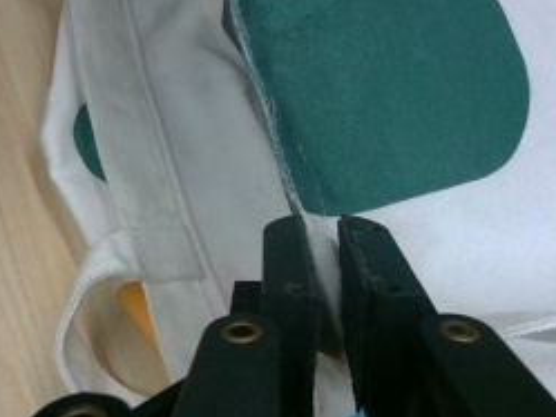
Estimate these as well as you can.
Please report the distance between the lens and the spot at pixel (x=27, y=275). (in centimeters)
19.8 centimeters
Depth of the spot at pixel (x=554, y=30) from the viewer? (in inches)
7.3 inches
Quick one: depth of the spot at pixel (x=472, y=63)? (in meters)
0.173 meters
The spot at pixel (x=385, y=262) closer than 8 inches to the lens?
Yes
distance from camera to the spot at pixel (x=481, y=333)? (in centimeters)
7.1 centimeters
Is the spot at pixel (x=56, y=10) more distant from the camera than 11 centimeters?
Yes
